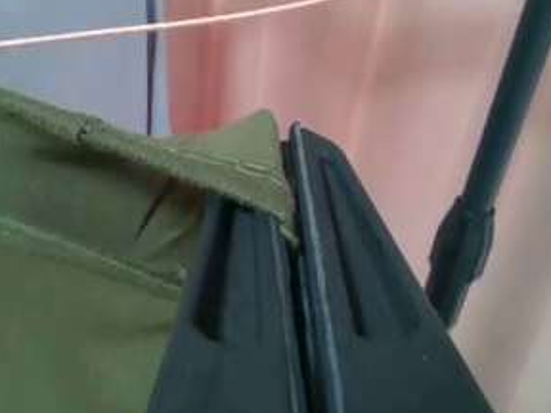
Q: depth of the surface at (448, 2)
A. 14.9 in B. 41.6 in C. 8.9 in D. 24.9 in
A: D.
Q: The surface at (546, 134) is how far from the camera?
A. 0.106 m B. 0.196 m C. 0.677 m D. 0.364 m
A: C.
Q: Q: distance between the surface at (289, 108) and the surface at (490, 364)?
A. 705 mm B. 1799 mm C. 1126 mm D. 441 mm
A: D.
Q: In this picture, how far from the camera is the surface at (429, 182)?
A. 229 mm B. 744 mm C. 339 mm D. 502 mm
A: B.
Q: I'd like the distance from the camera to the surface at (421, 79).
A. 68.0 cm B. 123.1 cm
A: A.
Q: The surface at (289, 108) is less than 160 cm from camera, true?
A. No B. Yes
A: B.
